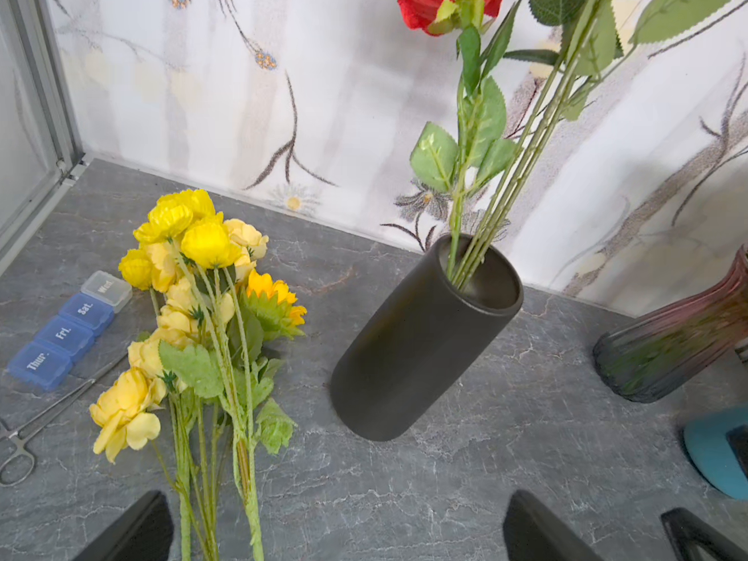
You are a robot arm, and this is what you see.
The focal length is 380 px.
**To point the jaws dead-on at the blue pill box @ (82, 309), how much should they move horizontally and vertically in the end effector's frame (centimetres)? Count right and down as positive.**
-23.6, 8.6

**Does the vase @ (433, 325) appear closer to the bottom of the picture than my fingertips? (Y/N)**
N

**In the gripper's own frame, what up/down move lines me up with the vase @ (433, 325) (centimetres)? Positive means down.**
5.1

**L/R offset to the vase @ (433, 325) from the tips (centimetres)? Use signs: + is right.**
7.0

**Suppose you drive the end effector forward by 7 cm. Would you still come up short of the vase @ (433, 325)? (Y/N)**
Y

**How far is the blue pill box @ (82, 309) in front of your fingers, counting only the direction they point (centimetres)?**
25.4

